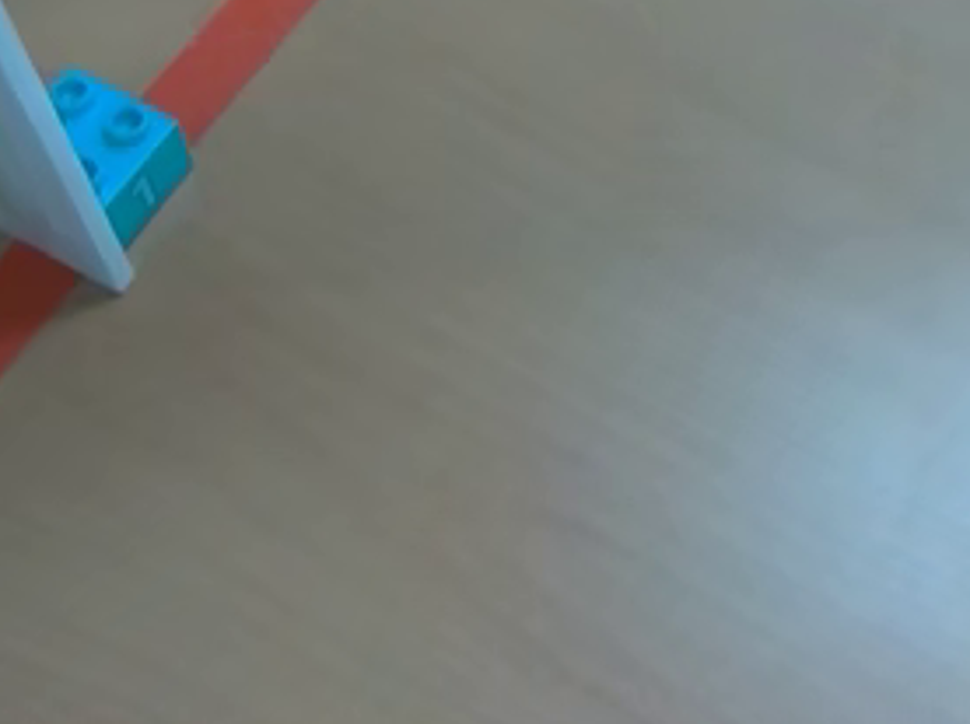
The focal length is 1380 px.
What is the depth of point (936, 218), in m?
0.341
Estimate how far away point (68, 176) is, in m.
0.273
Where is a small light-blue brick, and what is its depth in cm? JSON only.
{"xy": [131, 148], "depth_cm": 31.4}
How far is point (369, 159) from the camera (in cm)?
33.8
